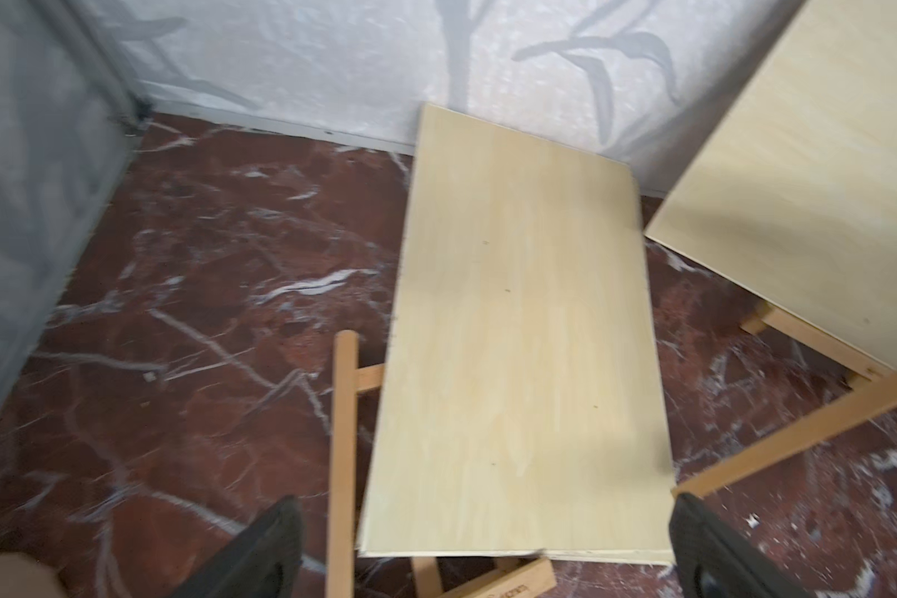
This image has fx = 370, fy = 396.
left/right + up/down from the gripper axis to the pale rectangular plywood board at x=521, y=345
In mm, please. 35mm to the right / 121mm down
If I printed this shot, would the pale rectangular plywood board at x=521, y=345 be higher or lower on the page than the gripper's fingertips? higher
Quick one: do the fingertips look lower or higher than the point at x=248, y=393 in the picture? lower
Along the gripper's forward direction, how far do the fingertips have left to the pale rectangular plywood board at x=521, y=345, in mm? 258mm
